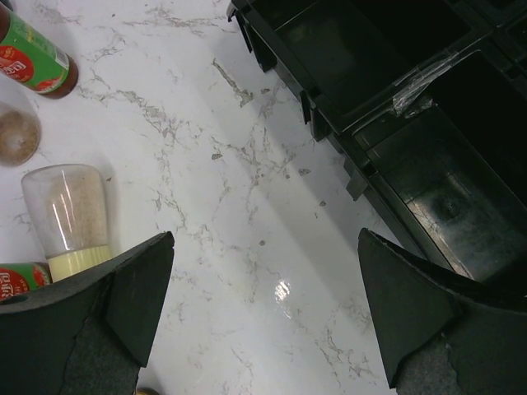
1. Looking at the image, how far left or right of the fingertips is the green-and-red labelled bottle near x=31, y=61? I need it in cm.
Left by 21.9 cm
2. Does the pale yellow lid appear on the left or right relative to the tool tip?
Left
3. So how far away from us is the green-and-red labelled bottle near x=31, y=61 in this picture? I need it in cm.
29.9 cm
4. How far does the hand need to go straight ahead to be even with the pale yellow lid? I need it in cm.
4.9 cm
